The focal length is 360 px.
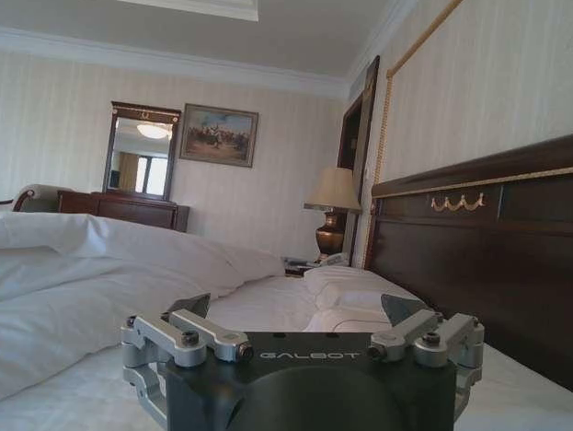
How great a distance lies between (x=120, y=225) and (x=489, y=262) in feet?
3.466

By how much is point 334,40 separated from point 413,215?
7.229 ft

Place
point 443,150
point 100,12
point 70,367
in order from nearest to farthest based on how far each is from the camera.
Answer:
point 70,367 → point 443,150 → point 100,12

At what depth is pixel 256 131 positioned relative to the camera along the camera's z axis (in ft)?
13.011

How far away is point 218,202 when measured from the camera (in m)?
3.959

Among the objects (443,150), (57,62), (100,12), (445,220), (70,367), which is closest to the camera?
(70,367)

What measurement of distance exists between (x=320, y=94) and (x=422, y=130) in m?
2.428

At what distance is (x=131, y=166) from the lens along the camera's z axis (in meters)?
3.869

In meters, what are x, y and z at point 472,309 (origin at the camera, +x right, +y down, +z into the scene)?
(0.575, 0.293, 1.116)

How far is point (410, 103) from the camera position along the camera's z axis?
2020 millimetres

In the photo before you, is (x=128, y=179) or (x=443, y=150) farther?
(x=128, y=179)

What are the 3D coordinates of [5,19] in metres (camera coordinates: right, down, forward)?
(-2.824, -1.965, 3.557)

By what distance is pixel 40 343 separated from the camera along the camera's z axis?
63.1cm

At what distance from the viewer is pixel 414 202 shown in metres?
1.648

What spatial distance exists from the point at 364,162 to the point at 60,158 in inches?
127.81

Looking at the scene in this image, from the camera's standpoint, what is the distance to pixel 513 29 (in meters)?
1.167

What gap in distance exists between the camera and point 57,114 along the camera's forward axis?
3847 mm

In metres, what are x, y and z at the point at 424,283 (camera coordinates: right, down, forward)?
(0.560, 0.275, 1.466)

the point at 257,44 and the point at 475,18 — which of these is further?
the point at 257,44

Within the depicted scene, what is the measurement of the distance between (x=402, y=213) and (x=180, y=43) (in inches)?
117.38

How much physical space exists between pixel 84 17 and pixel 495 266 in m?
3.898

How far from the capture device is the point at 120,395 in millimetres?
630
